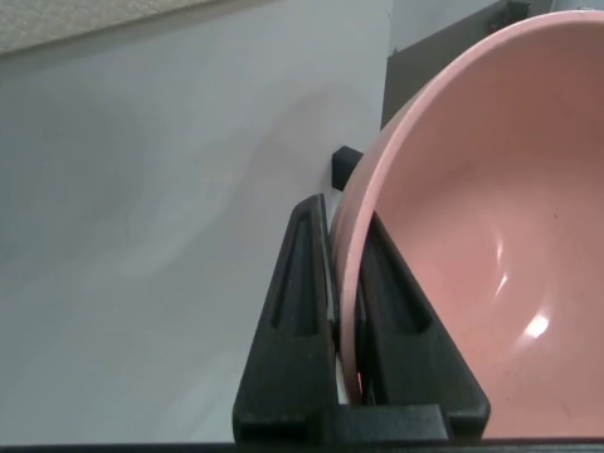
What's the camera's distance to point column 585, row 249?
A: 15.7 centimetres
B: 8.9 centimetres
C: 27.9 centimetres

A

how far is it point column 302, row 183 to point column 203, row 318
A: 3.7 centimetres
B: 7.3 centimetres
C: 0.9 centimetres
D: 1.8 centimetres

B

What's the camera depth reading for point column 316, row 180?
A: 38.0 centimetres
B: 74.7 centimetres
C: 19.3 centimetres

C

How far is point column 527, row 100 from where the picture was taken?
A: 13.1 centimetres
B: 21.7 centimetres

A

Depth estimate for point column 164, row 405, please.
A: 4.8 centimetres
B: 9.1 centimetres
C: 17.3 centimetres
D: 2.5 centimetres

C

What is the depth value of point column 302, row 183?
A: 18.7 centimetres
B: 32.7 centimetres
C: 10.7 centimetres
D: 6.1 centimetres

A

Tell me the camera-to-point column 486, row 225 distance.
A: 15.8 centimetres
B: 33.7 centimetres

A

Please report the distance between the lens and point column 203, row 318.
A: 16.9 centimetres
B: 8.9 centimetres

A

